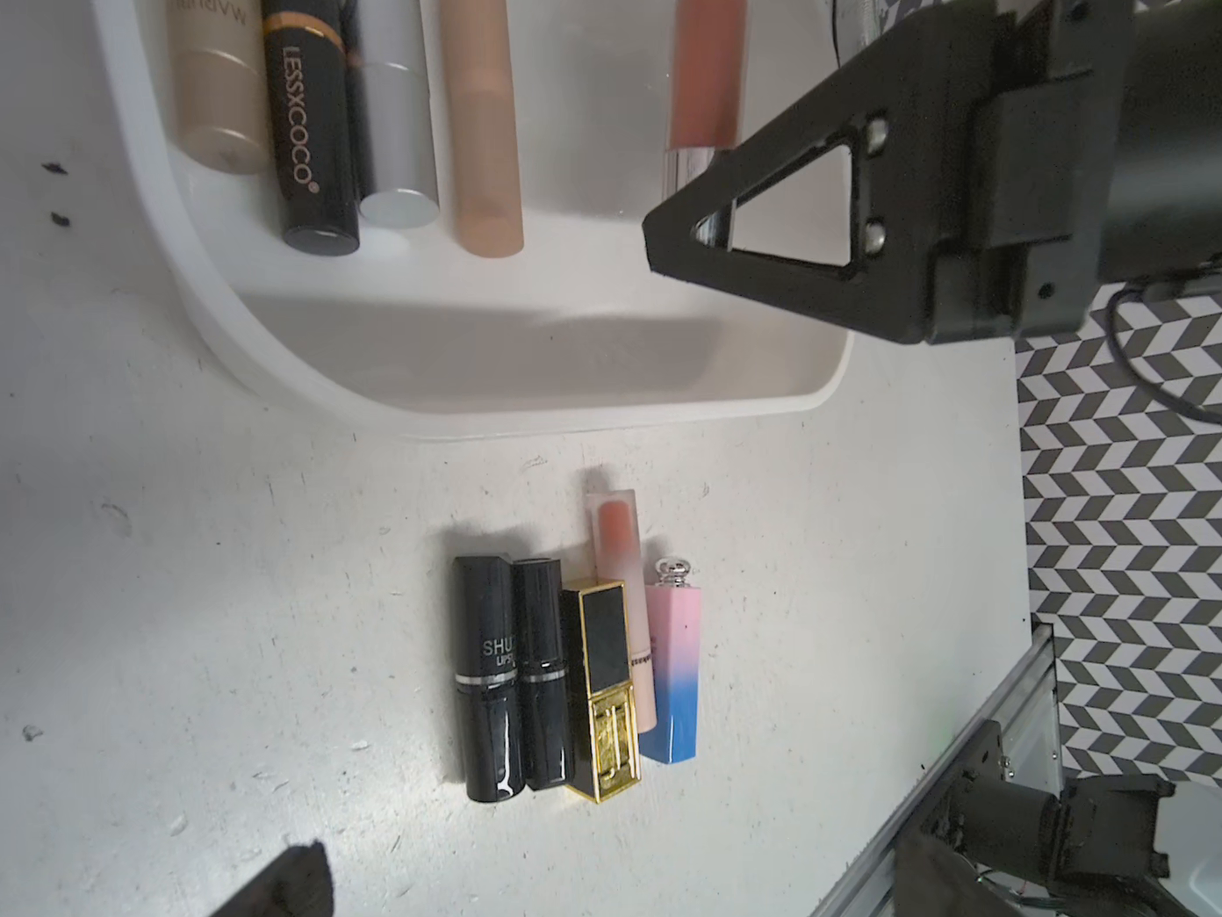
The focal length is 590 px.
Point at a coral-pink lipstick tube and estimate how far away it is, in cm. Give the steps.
Location: (706, 84)
Edges: (672, 74), (745, 77)
Span in the image = sqrt((745 - 672)^2 + (77 - 74)^2) = 73 px
Real span: about 2.1 cm
Distance from the camera = focal length * real span / span in the image = 590 * 2.1 / 73 = 17.0 cm
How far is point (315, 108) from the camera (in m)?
0.16
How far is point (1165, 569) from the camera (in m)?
0.61
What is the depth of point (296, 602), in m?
0.18
